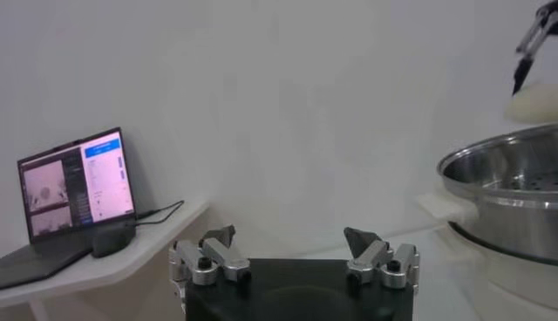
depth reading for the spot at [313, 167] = 27.8 inches.
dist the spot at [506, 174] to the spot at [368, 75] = 13.0 inches.
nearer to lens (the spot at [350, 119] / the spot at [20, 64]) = The spot at [350, 119].
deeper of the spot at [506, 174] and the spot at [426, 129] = The spot at [426, 129].
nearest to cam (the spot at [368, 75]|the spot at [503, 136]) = The spot at [503, 136].
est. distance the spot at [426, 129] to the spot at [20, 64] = 42.4 inches.
